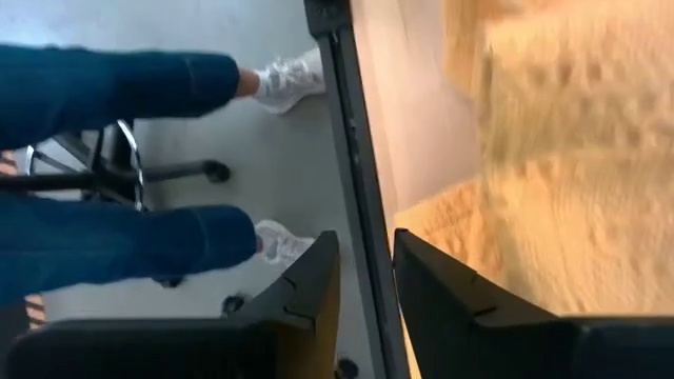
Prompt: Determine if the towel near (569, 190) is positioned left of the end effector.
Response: no

